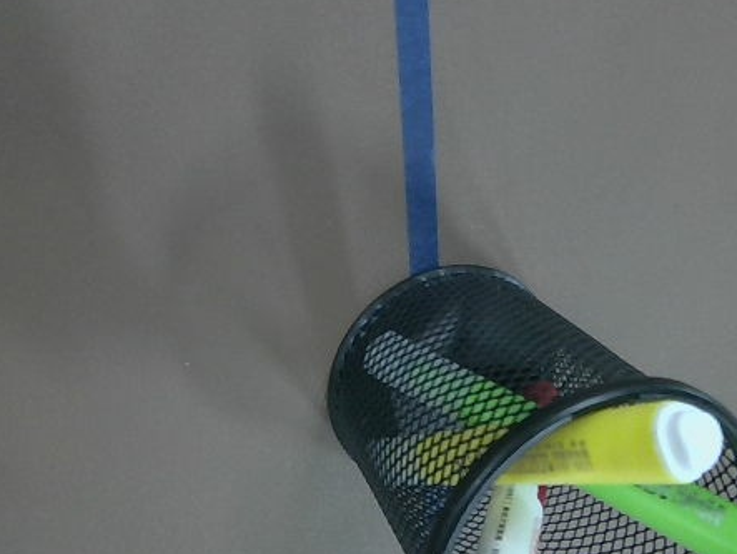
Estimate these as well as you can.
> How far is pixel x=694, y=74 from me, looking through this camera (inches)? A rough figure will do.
10 in
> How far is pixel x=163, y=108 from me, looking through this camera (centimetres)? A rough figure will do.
21 cm
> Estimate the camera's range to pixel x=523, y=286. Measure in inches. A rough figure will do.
10 in
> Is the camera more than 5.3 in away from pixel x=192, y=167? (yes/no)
yes
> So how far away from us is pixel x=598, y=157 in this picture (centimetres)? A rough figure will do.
25 cm
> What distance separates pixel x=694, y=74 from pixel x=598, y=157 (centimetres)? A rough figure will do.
4 cm
